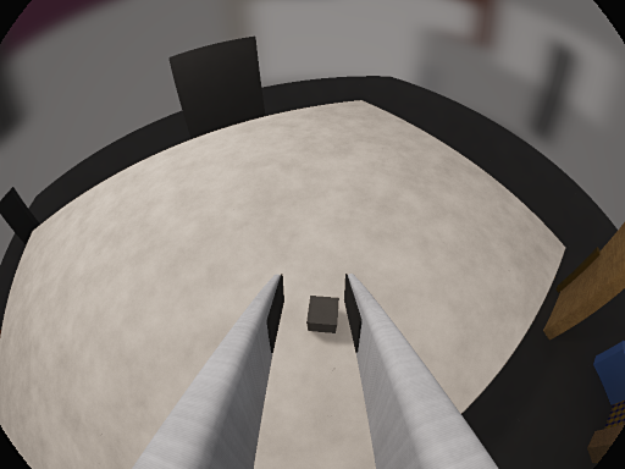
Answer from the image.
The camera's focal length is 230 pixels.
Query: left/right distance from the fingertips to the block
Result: 0.4 in to the right.
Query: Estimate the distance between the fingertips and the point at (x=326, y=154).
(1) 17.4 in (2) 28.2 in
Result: 1
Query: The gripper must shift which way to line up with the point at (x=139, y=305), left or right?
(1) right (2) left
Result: 2
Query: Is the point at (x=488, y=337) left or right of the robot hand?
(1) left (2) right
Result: 2
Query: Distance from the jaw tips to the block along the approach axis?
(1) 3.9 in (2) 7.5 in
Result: 1
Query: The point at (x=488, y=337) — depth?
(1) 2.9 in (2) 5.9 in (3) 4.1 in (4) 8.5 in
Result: 4
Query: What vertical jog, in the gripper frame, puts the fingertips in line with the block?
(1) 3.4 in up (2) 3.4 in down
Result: 2
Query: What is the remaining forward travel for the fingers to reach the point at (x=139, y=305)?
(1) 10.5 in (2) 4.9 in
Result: 2
